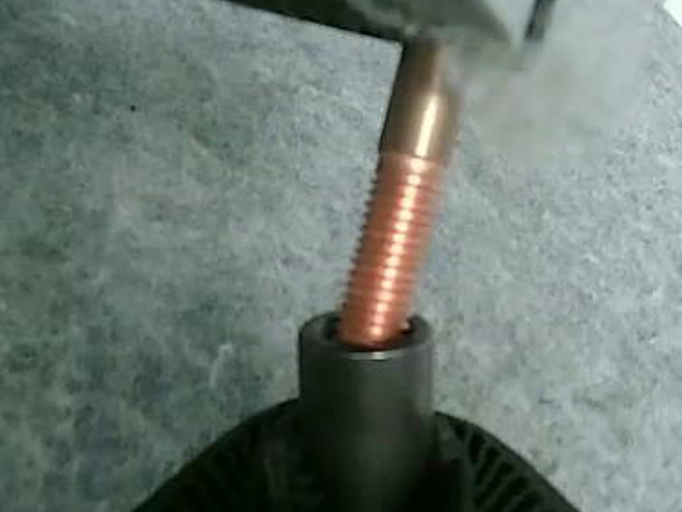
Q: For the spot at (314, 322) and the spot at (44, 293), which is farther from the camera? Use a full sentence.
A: Between the spot at (314, 322) and the spot at (44, 293), the object deeper in the scene is the spot at (44, 293).
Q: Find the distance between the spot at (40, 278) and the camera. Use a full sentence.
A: The estimated depth of the spot at (40, 278) from the camera is 20.0 centimeters.
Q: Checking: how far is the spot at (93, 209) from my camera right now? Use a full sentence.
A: The camera is separated from the spot at (93, 209) by 21.6 centimeters.
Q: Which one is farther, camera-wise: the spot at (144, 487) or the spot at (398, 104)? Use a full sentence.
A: Of the spot at (144, 487) and the spot at (398, 104), the one sitting further away is the spot at (144, 487).
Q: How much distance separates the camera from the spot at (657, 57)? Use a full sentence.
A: The range from the camera to the spot at (657, 57) is 40.5 centimeters.
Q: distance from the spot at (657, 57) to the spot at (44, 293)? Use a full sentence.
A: The estimated distance from the spot at (44, 293) to the spot at (657, 57) is 32.8 centimeters.
